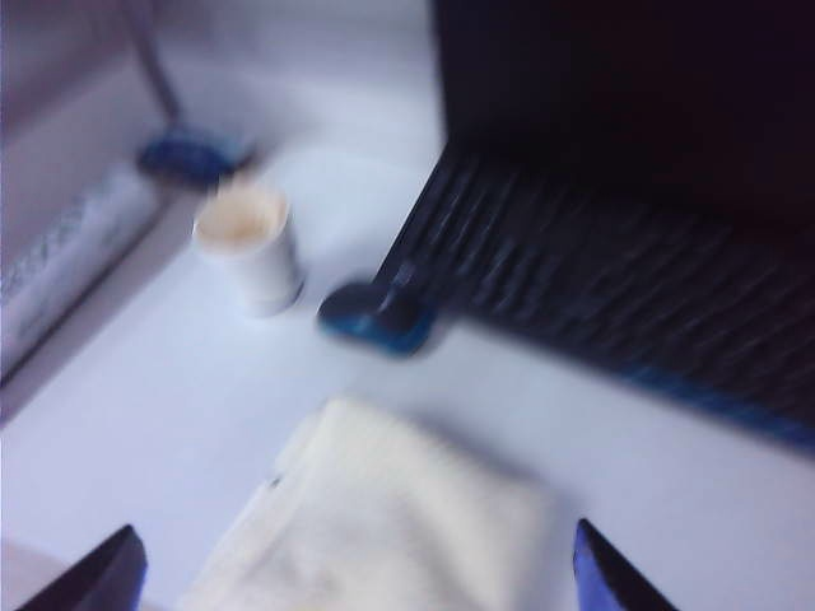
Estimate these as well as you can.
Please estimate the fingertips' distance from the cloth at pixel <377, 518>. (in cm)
25.1cm

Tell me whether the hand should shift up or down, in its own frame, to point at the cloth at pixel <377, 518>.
down

